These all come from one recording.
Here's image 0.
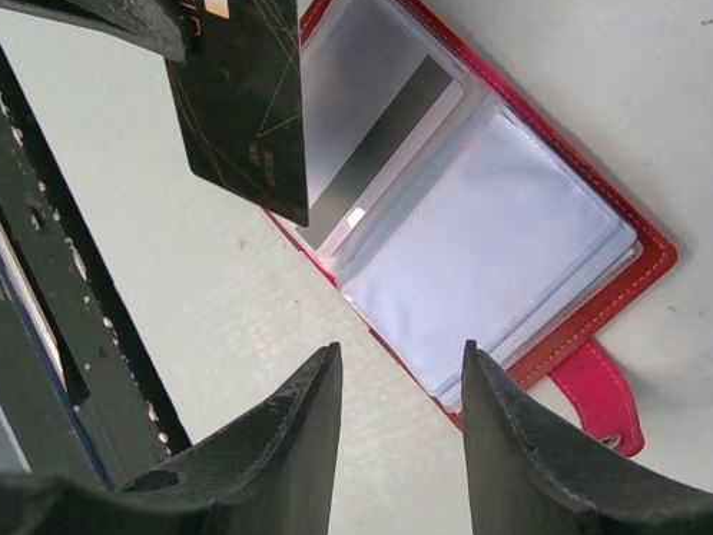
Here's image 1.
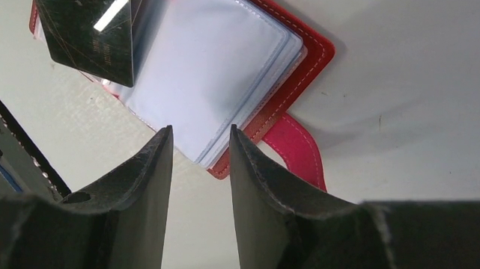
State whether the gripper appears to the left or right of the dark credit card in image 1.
right
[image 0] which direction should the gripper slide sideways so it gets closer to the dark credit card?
left
